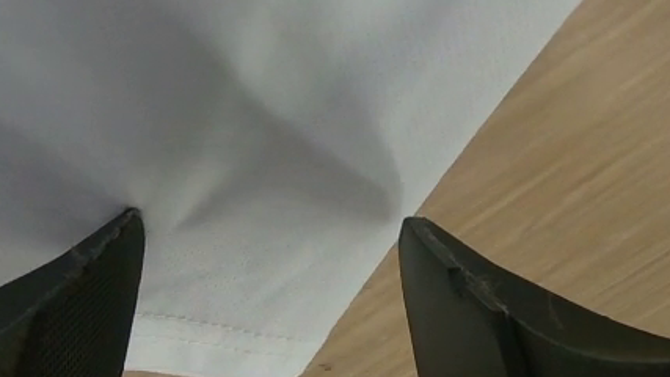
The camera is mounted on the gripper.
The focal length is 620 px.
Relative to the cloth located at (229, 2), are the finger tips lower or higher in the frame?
lower

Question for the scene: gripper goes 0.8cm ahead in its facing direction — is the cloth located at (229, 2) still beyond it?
yes

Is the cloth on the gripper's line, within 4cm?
no

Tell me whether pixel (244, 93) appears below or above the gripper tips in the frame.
above

